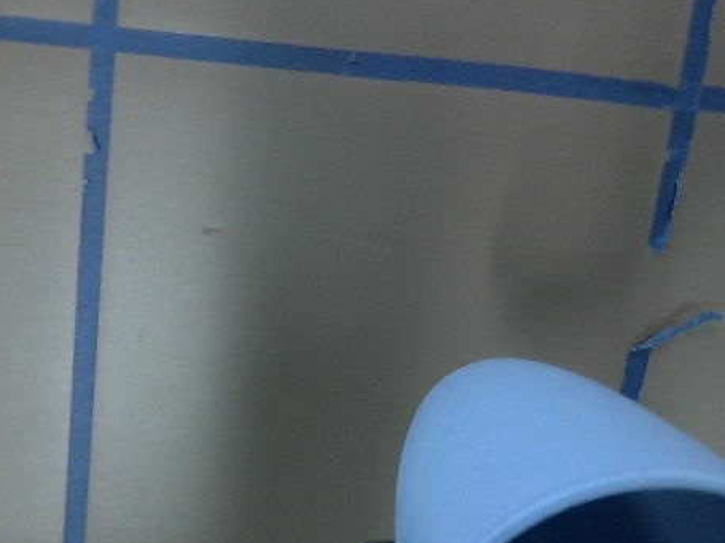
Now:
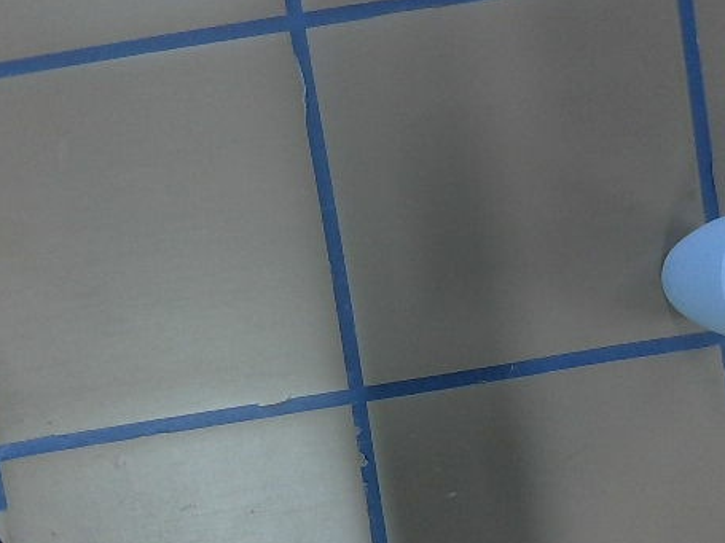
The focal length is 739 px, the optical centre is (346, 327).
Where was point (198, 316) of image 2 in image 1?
out of view
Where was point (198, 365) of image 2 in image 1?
out of view
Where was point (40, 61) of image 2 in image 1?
out of view
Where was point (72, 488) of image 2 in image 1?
out of view
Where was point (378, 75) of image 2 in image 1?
out of view
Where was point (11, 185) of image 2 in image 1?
out of view
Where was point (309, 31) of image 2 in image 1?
out of view
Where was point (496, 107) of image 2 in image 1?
out of view
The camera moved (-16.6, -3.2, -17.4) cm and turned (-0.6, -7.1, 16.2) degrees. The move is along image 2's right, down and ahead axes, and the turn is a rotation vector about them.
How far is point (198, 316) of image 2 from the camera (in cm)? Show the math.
Match in image 1: out of view, so can't triangulate
Depth by eye ≈ 47.6 cm
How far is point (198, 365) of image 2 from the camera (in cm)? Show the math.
Match in image 1: out of view, so can't triangulate
Depth by eye ≈ 47.8 cm
